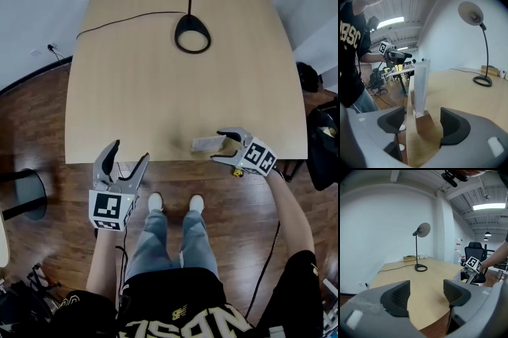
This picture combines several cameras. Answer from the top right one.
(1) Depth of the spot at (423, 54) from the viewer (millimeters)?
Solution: Close to 3130 millimeters.
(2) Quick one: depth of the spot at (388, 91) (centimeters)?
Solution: I'd estimate 194.3 centimeters.
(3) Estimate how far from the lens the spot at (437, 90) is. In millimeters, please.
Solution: About 248 millimeters from the camera.
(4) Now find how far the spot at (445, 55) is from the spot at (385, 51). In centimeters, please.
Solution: Just about 141.9 centimeters.
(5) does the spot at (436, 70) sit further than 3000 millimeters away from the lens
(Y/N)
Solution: N.
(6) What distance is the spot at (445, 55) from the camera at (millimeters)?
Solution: Estimated at 1196 millimeters.
